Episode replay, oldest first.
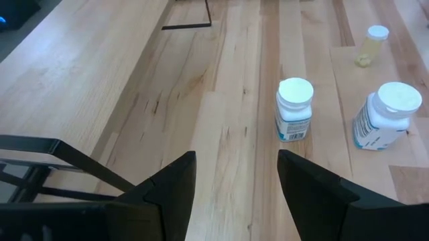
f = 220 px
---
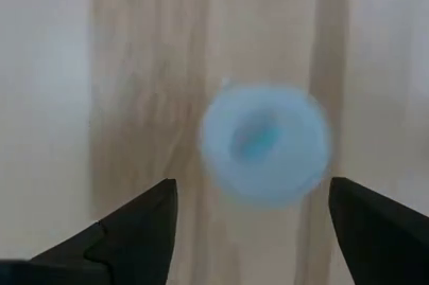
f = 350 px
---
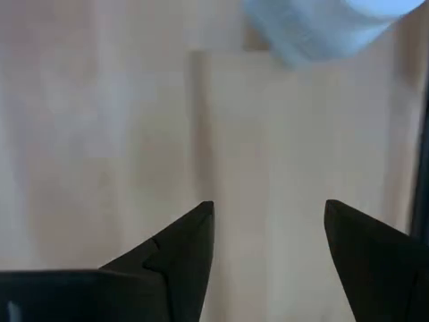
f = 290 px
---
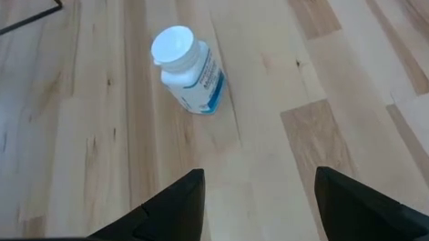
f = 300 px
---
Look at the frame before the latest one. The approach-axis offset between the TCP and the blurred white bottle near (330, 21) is 8 millimeters.
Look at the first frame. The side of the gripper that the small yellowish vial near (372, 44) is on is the right.
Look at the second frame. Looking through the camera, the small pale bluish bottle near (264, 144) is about 146 millimeters away.
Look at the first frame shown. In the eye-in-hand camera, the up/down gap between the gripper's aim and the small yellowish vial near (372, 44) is 56 millimeters up.
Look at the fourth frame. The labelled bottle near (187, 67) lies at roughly 251 millimeters from the camera.
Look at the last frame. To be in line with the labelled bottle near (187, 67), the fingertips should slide 49 millimeters to the left.
